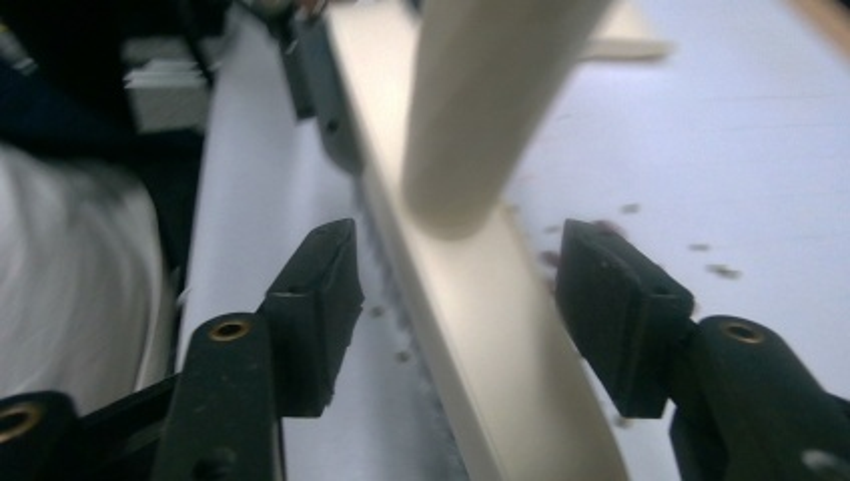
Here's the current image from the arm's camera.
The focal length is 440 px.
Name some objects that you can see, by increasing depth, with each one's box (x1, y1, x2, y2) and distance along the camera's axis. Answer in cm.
- small brown crumb: [593, 220, 627, 238]; 24.4 cm
- beige flat board: [583, 0, 674, 60]; 34.7 cm

